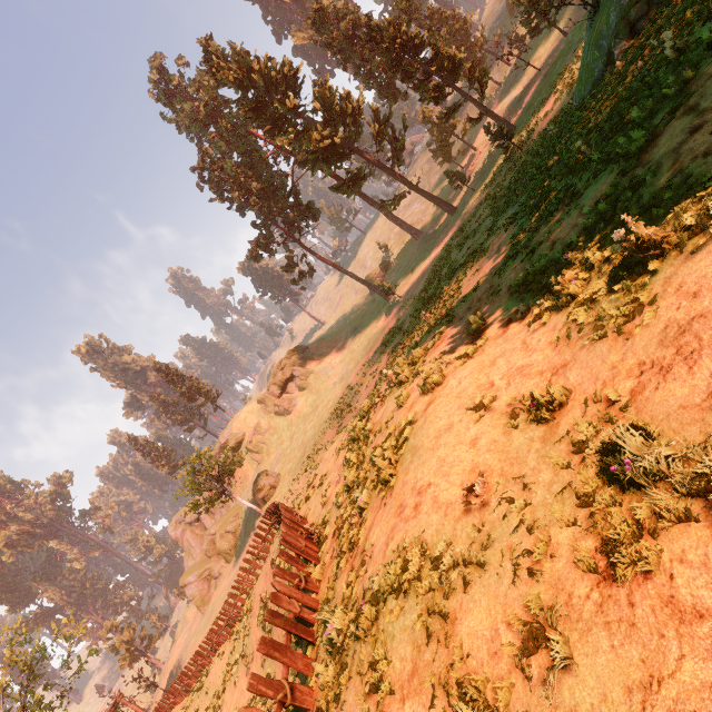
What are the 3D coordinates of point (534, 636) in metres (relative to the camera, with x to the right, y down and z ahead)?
(1.75, 2.75, 3.49)

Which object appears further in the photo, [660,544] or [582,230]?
[582,230]

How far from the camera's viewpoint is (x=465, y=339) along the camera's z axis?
34.7 ft

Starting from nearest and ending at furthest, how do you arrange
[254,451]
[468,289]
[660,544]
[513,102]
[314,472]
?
[660,544], [468,289], [314,472], [513,102], [254,451]

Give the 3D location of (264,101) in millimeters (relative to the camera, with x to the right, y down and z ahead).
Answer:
(-10006, -27715, 38812)

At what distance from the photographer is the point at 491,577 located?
14.3ft

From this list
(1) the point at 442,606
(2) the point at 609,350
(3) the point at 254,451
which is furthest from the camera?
(3) the point at 254,451

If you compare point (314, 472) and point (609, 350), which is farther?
point (314, 472)

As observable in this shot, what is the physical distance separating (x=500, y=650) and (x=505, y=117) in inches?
1904

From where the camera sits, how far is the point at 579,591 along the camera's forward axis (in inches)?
140

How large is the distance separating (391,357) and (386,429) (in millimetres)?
17446

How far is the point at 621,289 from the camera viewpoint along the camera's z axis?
603 centimetres

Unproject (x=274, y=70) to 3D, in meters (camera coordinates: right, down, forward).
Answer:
(-8.46, -29.53, 36.84)

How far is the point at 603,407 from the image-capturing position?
15.9 ft

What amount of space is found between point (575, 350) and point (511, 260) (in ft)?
25.7

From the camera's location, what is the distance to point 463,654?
4012 millimetres

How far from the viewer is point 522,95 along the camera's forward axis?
118 ft

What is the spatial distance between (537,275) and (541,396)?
5196mm

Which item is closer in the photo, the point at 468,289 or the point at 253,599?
the point at 468,289

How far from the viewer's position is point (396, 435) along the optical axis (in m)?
8.56

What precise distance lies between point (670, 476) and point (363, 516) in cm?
611

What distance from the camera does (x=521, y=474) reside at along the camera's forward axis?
514 cm

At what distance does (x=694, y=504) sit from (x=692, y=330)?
2171 mm
